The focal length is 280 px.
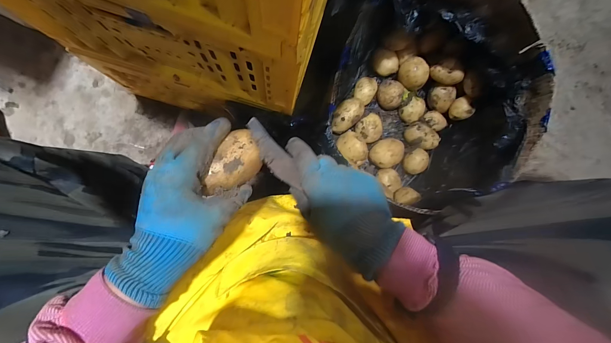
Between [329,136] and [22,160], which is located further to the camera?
[329,136]

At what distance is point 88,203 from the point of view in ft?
1.023

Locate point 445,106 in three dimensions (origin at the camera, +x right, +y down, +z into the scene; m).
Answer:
(0.374, -0.174, 0.734)

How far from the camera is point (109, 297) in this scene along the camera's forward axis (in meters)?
0.215

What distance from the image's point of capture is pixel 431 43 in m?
0.695

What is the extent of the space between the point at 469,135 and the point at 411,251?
57.3 cm

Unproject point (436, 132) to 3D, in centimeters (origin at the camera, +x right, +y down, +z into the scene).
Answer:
(35.8, -10.8, 75.3)

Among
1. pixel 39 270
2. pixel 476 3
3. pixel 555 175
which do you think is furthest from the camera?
pixel 555 175

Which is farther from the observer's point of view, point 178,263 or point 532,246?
point 532,246

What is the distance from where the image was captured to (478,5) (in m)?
0.620

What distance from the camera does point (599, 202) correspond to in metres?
0.281

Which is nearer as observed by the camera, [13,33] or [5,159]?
[5,159]

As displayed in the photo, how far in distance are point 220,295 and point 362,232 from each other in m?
0.162

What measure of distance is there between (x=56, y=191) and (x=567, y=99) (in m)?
1.328

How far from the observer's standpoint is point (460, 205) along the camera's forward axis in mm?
369

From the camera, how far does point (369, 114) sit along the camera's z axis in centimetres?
71.5

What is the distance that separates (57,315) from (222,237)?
0.535 ft

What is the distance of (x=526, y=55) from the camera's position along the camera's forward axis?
584 mm

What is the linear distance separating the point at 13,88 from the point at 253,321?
2.814ft

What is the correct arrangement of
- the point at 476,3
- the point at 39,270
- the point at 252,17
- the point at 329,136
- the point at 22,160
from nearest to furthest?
1. the point at 252,17
2. the point at 39,270
3. the point at 22,160
4. the point at 329,136
5. the point at 476,3

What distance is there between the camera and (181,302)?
284 millimetres

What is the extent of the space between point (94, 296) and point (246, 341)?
0.417 feet

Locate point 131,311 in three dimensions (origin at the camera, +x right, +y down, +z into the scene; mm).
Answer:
(-137, 110, 219)
